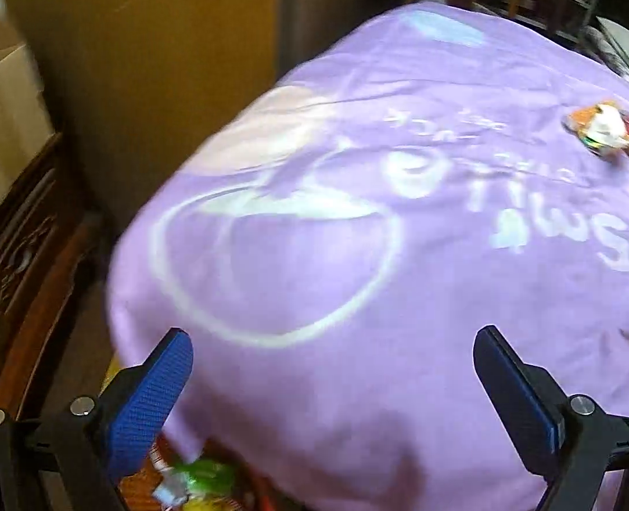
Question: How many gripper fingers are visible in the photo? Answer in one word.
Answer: Two

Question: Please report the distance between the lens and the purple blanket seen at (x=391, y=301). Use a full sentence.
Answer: In this image, the depth of the purple blanket seen at (x=391, y=301) is roughly 20.6 cm.

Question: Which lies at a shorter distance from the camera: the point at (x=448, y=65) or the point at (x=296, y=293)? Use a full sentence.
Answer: From the camera's viewpoint, the closer of the point at (x=448, y=65) and the point at (x=296, y=293) is the point at (x=296, y=293).

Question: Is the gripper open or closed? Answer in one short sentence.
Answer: The gripper is open.

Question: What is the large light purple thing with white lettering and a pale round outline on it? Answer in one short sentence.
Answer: It is a piece of printed fabric, such as a blanket or sheet.

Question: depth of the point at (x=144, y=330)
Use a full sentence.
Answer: In this image, the depth of the point at (x=144, y=330) is roughly 21.7 cm.

